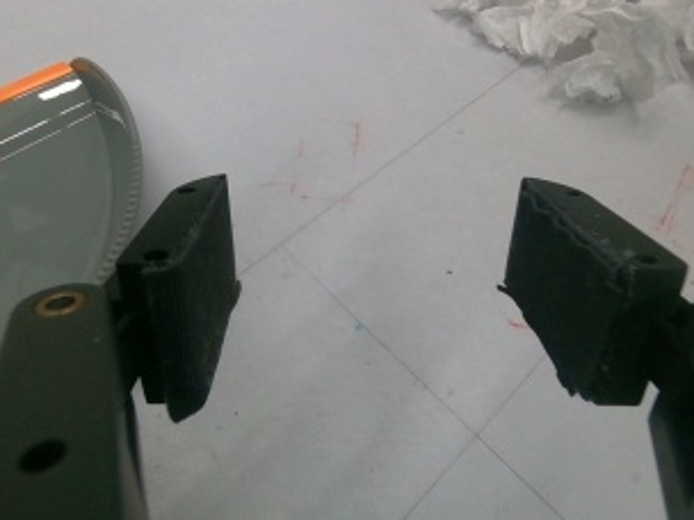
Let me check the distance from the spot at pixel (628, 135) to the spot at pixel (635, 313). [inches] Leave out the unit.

6.8

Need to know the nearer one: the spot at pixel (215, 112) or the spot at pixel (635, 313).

spot at pixel (635, 313)

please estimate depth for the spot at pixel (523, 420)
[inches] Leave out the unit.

6.1

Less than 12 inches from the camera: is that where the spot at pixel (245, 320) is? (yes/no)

yes

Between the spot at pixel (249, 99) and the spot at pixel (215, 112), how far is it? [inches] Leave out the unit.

0.7

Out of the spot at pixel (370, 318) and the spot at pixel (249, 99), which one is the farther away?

spot at pixel (249, 99)

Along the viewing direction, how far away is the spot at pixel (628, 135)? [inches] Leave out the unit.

8.6

